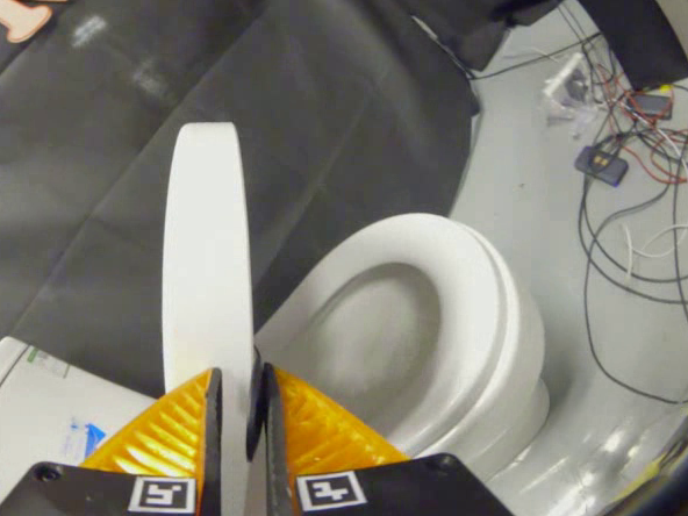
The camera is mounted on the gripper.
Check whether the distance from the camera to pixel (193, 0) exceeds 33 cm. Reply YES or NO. YES
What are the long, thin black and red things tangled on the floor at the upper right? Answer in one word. Cables
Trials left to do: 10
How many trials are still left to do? There are 10 trials left to do.
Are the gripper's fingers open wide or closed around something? Closed around something
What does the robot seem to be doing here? Moving a toilet seat or lid
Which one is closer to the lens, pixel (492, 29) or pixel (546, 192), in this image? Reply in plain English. That's pixel (546, 192).
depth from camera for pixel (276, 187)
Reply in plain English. Close to 69.7 cm.
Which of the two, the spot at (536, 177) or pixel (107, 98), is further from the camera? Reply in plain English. The spot at (536, 177), I'd say.
